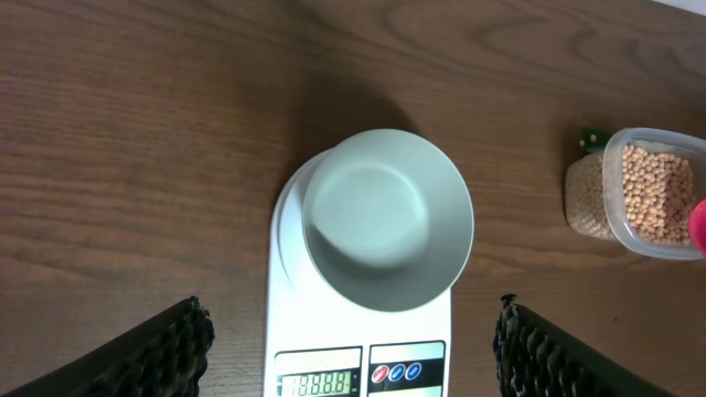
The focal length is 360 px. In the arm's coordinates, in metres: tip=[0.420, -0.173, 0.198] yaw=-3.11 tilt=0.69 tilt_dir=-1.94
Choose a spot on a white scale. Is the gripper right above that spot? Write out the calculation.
White scale: at (349, 351)
Spot straight below the gripper: (277, 283)
Gap right in the image ≈ 0.057 m
Gap up in the image ≈ -0.052 m
Image right, in the arm's axes = (cos(yaw), sin(yaw)) = (cos(-3.11), sin(-3.11)) = (-1.000, -0.032)
Image up, in the arm's axes = (-sin(yaw), cos(yaw)) = (0.032, -1.000)
Move = gap right · image right + gap up · image up = 0.057 · (-1.000, -0.032) + (-0.052) · (0.032, -1.000) = (-0.059, 0.050) m
Target = tip + move = (0.420, -0.173) + (-0.059, 0.050) = (0.361, -0.123) m
Distance to move = √((-0.059)² + 0.050²) = 0.077 m
Lined up (within 0.02 m)? 0.077 ≥ 0.02, so no
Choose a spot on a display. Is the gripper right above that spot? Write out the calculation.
Display: at (337, 381)
Spot straight below the gripper: (277, 283)
Gap right in the image ≈ 0.050 m
Gap up in the image ≈ -0.074 m
Image right, in the arm's axes = (cos(yaw), sin(yaw)) = (cos(-3.11), sin(-3.11)) = (-1.000, -0.032)
Image up, in the arm's axes = (-sin(yaw), cos(yaw)) = (0.032, -1.000)
Move = gap right · image right + gap up · image up = 0.050 · (-1.000, -0.032) + (-0.074) · (0.032, -1.000) = (-0.052, 0.072) m
Target = tip + move = (0.420, -0.173) + (-0.052, 0.072) = (0.368, -0.101) m
Distance to move = √((-0.052)² + 0.072²) = 0.089 m
Lined up (within 0.02 m)? 0.089 ≥ 0.02, so no
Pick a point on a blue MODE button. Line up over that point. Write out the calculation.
Blue MODE button: at (415, 368)
Spot straight below the gripper: (277, 283)
Gap right in the image ≈ 0.115 m
Gap up in the image ≈ -0.070 m
Image right, in the arm's axes = (cos(yaw), sin(yaw)) = (cos(-3.11), sin(-3.11)) = (-1.000, -0.032)
Image up, in the arm's axes = (-sin(yaw), cos(yaw)) = (0.032, -1.000)
Move = gap right · image right + gap up · image up = 0.115 · (-1.000, -0.032) + (-0.070) · (0.032, -1.000) = (-0.117, 0.066) m
Target = tip + move = (0.420, -0.173) + (-0.117, 0.066) = (0.303, -0.107) m
Distance to move = √((-0.117)² + 0.066²) = 0.134 m
Lined up already (within 0.02 m)? 0.134 ≥ 0.02, so no
